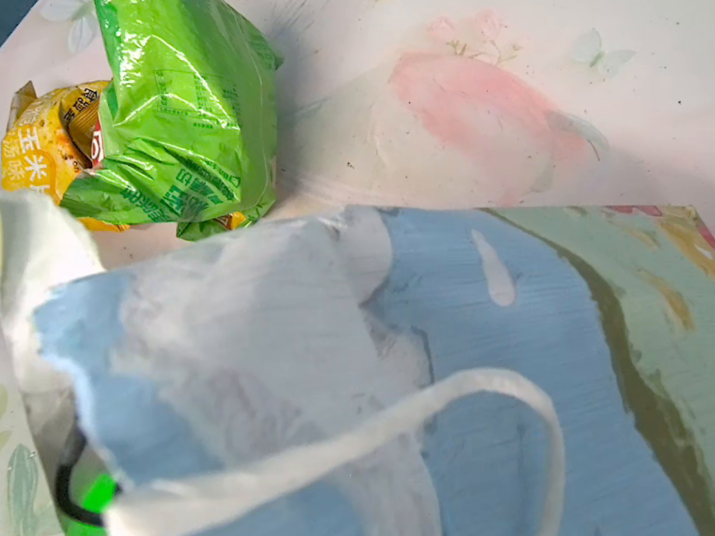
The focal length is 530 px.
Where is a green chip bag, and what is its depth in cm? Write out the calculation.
Location: (175, 94)
Edge pixels: (106, 54), (277, 68)
Size in the image = sqrt((277 - 106)^2 + (68 - 54)^2) = 172 px
Actual size ≈ 10.5 cm
Distance from the camera = focal length * actual size / size in the image = 530 * 10.5 / 172 = 32.4 cm
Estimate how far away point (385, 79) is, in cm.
42.9
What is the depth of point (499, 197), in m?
0.381
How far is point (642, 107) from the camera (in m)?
0.388
